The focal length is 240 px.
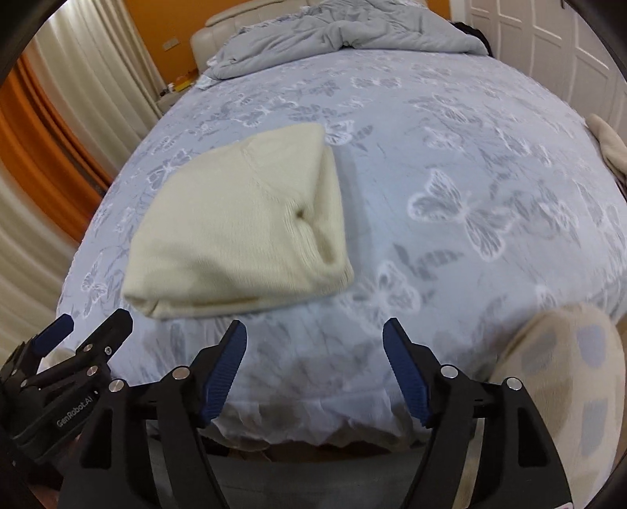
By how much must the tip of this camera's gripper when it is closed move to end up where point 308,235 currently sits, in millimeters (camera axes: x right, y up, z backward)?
(-5, 59, -53)

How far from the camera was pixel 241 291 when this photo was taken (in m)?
0.194

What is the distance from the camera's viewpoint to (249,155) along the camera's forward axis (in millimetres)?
259

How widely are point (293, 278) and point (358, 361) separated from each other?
88 mm

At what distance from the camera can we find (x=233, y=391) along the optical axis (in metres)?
0.200

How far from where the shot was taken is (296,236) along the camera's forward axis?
18.2 centimetres

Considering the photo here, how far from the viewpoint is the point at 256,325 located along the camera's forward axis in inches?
8.59

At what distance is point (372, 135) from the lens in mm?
333

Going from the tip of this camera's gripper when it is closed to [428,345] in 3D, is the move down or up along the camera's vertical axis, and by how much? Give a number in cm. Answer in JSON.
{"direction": "down", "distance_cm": 3.1}

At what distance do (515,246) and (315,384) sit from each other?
24.4cm

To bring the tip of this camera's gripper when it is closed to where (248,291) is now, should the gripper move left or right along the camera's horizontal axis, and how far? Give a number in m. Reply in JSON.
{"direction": "left", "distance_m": 0.054}

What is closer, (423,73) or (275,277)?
(275,277)

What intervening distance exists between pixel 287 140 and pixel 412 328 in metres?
0.241

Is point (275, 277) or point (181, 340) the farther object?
point (181, 340)

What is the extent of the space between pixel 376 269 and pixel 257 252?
0.350ft

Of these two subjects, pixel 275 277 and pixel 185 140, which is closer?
pixel 275 277

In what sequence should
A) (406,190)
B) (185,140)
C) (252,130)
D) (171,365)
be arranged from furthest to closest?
(185,140)
(252,130)
(406,190)
(171,365)

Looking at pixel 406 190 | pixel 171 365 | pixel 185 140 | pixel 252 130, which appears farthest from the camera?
pixel 185 140

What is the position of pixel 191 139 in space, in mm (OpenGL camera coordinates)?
(-305, 311, -497)

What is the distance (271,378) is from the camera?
196 millimetres

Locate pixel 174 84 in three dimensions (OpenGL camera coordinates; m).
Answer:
(-1.107, 1.440, -1.305)

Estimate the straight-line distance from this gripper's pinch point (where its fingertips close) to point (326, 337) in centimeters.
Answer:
7.7

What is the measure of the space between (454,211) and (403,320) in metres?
0.137

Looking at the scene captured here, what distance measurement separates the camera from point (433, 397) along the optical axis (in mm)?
64

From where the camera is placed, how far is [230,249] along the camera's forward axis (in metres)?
0.189

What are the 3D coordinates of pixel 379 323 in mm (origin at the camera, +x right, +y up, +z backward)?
(56, -49, -196)
